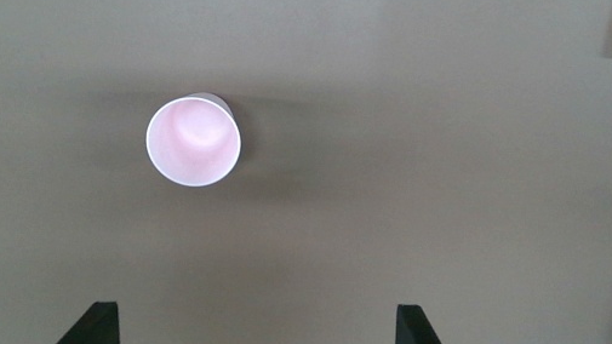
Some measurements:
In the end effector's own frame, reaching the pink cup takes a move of 8cm left, 4cm up and 30cm forward.
